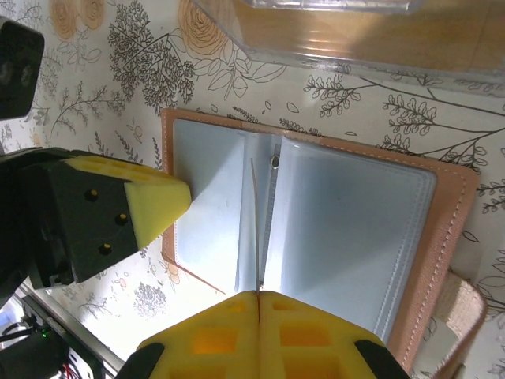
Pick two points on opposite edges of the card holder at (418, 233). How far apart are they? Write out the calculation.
Actual size ≈ 15.7 cm
Opposite edges: (165, 170), (445, 272)
Size in the image = sqrt((445 - 165)^2 + (272 - 170)^2) = 298 px
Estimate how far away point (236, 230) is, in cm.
16.4
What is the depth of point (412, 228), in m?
0.12
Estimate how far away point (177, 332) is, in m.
0.07
